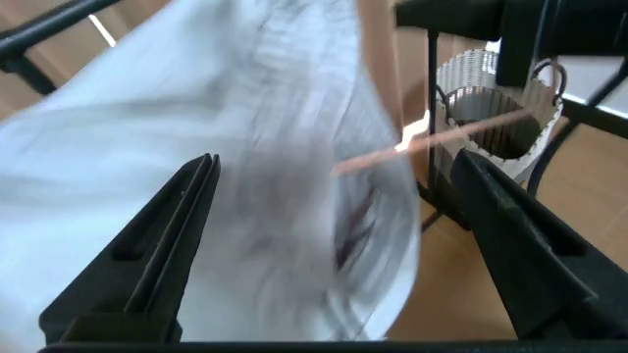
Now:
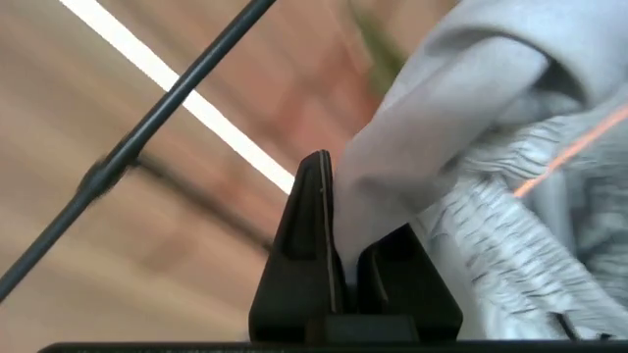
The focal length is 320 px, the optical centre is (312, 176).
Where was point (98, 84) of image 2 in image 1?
out of view
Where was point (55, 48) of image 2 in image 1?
out of view
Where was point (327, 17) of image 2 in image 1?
out of view
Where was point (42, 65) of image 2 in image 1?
out of view
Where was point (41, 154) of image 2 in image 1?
out of view
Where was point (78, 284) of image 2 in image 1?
out of view
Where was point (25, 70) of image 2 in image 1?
out of view
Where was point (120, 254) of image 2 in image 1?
out of view
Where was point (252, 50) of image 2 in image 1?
out of view
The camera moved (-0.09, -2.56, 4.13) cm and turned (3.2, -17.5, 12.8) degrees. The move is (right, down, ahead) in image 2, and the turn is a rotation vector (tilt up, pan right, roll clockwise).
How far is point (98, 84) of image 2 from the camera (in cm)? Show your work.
Same point in image 1: out of view, so can't triangulate
Depth by eye ≈ 53.0 cm
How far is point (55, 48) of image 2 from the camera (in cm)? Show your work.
Same point in image 1: out of view, so can't triangulate
Depth by eye ≈ 48.5 cm
